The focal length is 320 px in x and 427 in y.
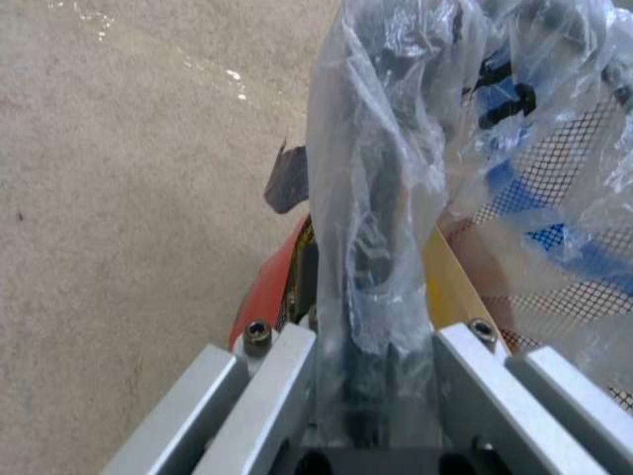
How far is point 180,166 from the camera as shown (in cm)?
43.9

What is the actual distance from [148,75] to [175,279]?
243 mm

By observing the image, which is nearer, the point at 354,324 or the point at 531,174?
the point at 354,324

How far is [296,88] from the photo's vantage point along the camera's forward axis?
1.852 ft

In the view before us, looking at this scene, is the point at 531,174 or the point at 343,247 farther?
the point at 531,174

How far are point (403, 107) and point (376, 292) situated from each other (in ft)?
0.146

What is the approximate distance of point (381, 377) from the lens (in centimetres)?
9.1

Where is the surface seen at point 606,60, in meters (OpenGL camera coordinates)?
(0.123, 0.055, -0.136)

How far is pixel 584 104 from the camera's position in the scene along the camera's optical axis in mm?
148

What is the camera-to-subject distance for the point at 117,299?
0.359 metres

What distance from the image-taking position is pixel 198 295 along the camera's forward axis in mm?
388

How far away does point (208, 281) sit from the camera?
1.305 ft

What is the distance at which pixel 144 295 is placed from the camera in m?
0.369

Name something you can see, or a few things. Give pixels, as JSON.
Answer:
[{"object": "red wall", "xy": [270, 289]}]

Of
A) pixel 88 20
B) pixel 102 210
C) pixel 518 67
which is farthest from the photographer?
pixel 88 20

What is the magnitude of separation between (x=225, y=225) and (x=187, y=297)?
0.086m

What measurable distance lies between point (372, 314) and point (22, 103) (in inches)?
19.74

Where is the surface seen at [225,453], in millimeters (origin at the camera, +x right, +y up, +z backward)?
(-17, -31, -61)
